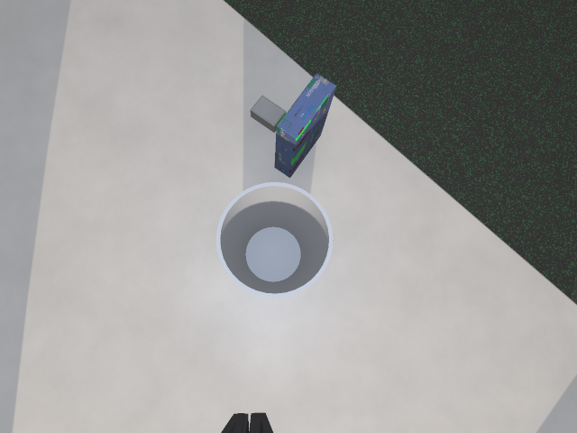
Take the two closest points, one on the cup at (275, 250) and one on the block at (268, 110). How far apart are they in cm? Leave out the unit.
9.9
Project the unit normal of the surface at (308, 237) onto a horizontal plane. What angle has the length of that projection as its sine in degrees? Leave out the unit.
83
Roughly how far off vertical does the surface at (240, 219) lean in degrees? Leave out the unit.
7
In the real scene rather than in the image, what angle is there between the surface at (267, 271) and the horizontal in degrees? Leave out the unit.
0
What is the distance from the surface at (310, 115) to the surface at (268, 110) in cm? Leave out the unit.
10.4
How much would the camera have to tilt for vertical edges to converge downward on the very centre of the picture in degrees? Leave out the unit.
12
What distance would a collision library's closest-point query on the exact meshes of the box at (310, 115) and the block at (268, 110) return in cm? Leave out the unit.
2.2
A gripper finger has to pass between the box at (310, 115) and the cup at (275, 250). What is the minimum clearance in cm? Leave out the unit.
4.0
